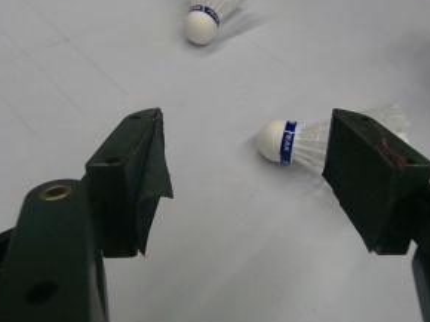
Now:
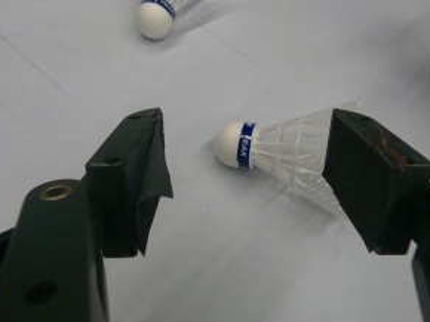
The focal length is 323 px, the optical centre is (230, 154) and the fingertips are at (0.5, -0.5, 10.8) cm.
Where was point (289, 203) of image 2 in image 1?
[325, 197]
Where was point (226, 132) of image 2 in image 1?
[270, 129]
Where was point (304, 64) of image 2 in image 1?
[337, 71]
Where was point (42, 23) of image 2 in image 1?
[100, 27]
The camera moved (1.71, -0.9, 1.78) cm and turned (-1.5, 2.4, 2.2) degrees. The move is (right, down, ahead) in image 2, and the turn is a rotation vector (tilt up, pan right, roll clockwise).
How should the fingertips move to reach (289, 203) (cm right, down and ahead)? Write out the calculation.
Match in image 1: (325, 197)
Lens distortion: small
Without the rotation = (325, 197) rotated by (1.5, -2.4, -2.2) degrees = (312, 185)
Parallax in x = 312 − 289 = 23 px
Pixels from centre = 312 − 230 = 82 px
Depth = (focal length × move right − pixels from centre × move ahead) ÷ parallax = (323 × 1.71 − 82 × 1.78) ÷ 23 = (552.33 − 145.96) ÷ 23 = 406.37 ÷ 23 = 17.7 cm
Right of the camera = (x − centre x) × depth ÷ focal length = (289 − 230) × 17.7 ÷ 323 = 3.2 cm
Down from the camera = (y − centre y) × depth ÷ focal length = (203 − 154) × 17.7 ÷ 323 = 2.7 cm
Offset = (right, down, depth) − fingertips = (3.2, 2.7, 17.7) − (0.5, -0.5, 10.8) = (2.7, 3.2, 6.9) cm
Would the fingertips close on that exact spot? no
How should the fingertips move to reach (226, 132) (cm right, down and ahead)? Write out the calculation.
Match in image 1: (270, 129)
Lens distortion: small
Without the rotation = (270, 129) rotated by (1.5, -2.4, -2.2) degrees = (255, 119)
Parallax in x = 255 − 226 = 29 px
Pixels from centre = 255 − 230 = 25 px
Depth = (focal length × move right − pixels from centre × move ahead) ÷ parallax = (323 × 1.71 − 25 × 1.78) ÷ 29 = (552.33 − 44.5) ÷ 29 = 507.83 ÷ 29 = 17.5 cm
Right of the camera = (x − centre x) × depth ÷ focal length = (226 − 230) × 17.5 ÷ 323 = -0.2 cm
Down from the camera = (y − centre y) × depth ÷ focal length = (132 − 154) × 17.5 ÷ 323 = -1.2 cm
Offset = (right, down, depth) − fingertips = (-0.2, -1.2, 17.5) − (0.5, -0.5, 10.8) = (-0.7, -0.7, 6.7) cm
Would the fingertips close on that exact spot? no
